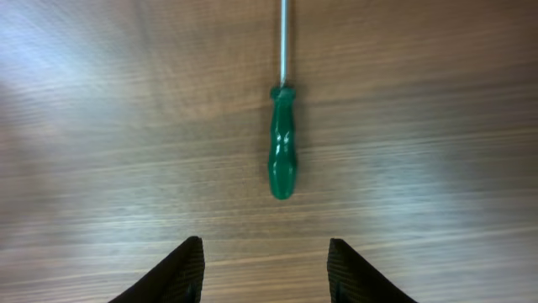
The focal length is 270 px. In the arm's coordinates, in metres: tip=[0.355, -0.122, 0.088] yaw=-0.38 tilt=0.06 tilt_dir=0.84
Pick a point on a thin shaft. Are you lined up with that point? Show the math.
Thin shaft: pixel (282, 67)
Spot straight below the gripper: (264, 150)
Gap right in the image ≈ 0.011 m
Gap up in the image ≈ 0.054 m
Image right, in the arm's axes = (cos(yaw), sin(yaw)) = (cos(-0.38), sin(-0.38)) = (0.929, -0.371)
Image up, in the arm's axes = (-sin(yaw), cos(yaw)) = (0.371, 0.929)
Move = gap right · image right + gap up · image up = 0.011 · (0.929, -0.371) + 0.054 · (0.371, 0.929) = (0.030, 0.046) m
Goal = tip + move = (0.355, -0.122) + (0.030, 0.046) = (0.385, -0.076) m
Length of the move = √(0.030² + 0.046²) = 0.055 m
Lined up (within 0.02 m)? 0.055 ≥ 0.02, so no
